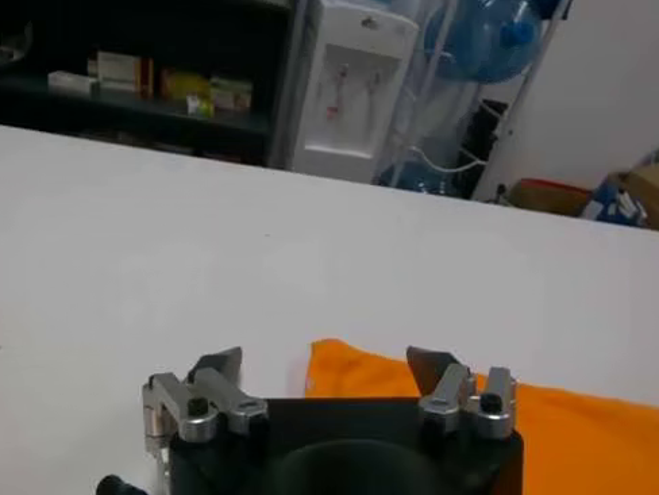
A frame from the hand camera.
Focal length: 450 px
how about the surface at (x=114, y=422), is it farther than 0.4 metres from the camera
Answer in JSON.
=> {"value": false}
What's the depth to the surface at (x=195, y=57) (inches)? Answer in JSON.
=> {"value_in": 60.2}
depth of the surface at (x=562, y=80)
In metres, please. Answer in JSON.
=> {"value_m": 1.831}
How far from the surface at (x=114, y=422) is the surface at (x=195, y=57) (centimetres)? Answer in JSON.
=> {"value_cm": 157.5}
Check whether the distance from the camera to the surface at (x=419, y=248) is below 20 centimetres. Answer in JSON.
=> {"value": false}
